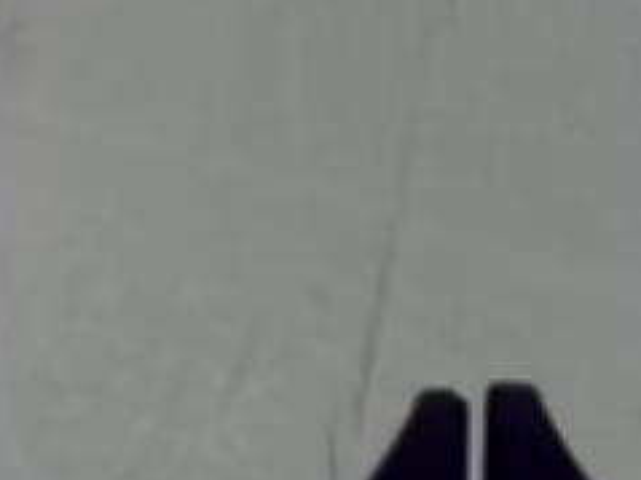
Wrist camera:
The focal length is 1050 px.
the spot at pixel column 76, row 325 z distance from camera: 31.1cm
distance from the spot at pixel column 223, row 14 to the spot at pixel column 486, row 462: 34.3cm
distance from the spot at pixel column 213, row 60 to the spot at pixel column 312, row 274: 10.8cm
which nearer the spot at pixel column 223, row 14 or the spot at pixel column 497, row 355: the spot at pixel column 497, row 355
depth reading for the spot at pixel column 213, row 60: 39.5cm
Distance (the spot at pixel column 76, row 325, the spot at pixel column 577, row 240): 17.0cm
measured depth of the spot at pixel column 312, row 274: 33.3cm
